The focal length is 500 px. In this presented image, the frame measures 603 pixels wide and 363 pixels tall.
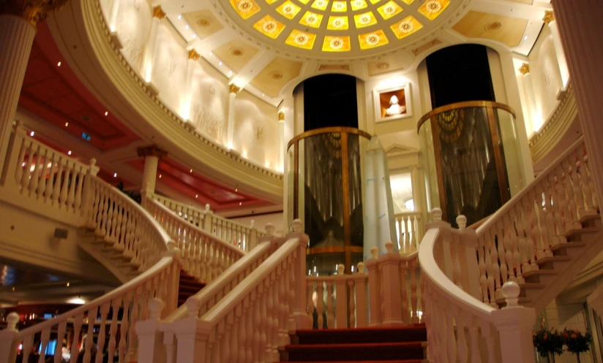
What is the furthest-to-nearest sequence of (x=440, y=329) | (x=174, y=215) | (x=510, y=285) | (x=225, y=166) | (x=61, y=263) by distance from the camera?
(x=225, y=166)
(x=174, y=215)
(x=61, y=263)
(x=440, y=329)
(x=510, y=285)

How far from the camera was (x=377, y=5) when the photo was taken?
11.4 meters

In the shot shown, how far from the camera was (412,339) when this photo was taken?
13.8 ft

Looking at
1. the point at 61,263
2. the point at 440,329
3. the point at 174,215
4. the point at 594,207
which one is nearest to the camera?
the point at 440,329

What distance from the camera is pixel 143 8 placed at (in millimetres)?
10000

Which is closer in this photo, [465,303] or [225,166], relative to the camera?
[465,303]

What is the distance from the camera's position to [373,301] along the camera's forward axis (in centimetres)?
505

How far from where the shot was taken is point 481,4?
10648mm

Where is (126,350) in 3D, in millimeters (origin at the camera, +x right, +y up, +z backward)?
(-1763, -1701, -5043)

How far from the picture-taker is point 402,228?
984 cm

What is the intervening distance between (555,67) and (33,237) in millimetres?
9844

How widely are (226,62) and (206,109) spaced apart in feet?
4.73

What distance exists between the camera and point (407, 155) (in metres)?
11.6

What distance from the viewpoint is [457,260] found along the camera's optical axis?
4395mm

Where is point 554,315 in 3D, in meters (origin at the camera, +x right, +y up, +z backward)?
(4.37, -2.32, -8.67)

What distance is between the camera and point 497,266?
189 inches

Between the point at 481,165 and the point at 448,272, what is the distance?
5733mm

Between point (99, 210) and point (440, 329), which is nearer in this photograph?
point (440, 329)

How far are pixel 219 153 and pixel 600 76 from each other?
9849 mm

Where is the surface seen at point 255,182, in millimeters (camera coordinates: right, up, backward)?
(-1175, -37, -12680)

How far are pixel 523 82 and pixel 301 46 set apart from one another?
5246 millimetres

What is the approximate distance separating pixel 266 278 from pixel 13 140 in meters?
4.12

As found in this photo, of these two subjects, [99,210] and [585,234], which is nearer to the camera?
[585,234]
